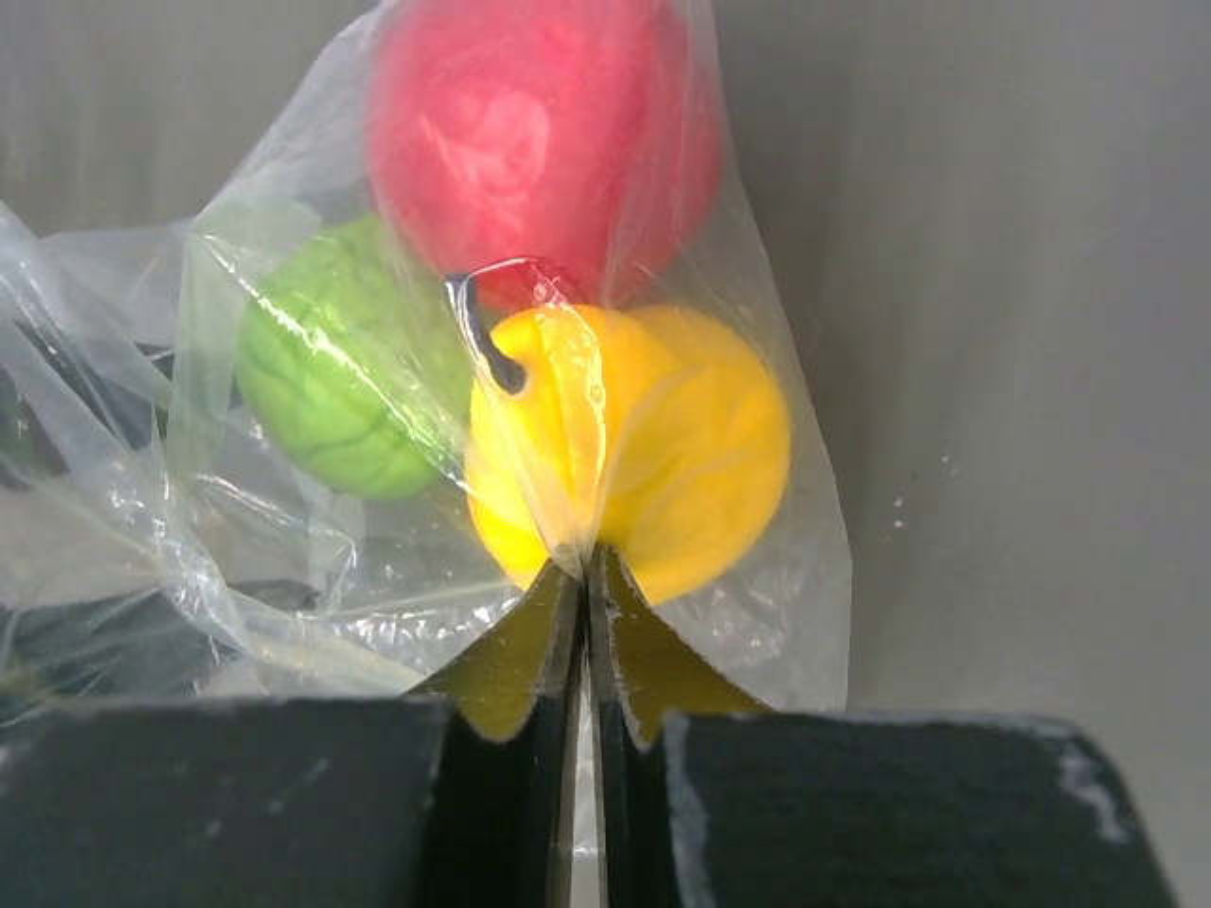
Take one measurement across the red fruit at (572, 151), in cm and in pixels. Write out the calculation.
Actual span ≈ 8.8 cm
Opposite edges: (368, 151), (721, 151)
Span in pixels = 721 - 368 = 353 px
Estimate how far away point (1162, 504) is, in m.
0.160
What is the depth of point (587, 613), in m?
0.109
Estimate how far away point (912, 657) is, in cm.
18.2
